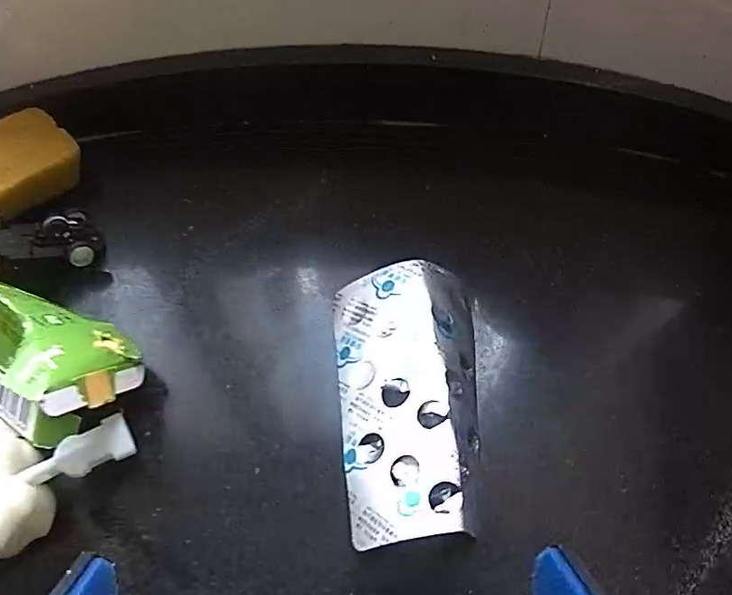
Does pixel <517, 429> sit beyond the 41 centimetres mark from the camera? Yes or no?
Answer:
no
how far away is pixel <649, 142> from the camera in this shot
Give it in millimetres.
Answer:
I'd estimate 289 millimetres.
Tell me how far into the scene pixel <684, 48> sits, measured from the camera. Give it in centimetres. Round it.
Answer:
It's about 25 centimetres away.
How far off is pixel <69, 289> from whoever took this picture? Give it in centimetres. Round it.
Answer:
It's roughly 25 centimetres from the lens.
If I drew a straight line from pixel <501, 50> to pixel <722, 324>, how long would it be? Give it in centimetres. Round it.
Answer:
Close to 18 centimetres.
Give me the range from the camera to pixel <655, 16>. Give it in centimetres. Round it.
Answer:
Close to 24 centimetres.
